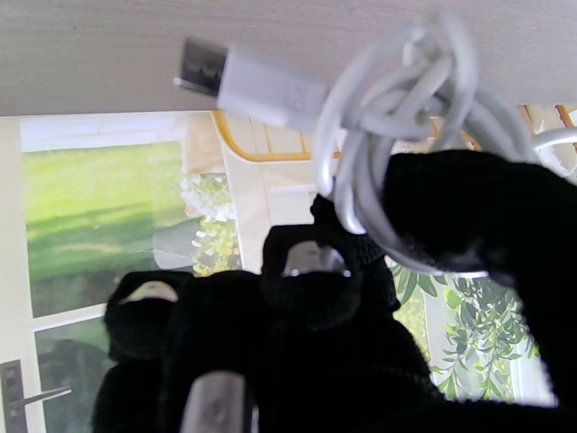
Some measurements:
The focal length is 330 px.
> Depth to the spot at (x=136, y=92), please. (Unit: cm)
31.1 centimetres
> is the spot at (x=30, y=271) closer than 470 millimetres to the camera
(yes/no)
yes
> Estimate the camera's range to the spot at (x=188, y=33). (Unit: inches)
8.9 inches
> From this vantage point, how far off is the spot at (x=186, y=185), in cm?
38.8 centimetres
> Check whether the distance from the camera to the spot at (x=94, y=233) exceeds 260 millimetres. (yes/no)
yes
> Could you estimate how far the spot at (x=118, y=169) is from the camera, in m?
0.362 metres
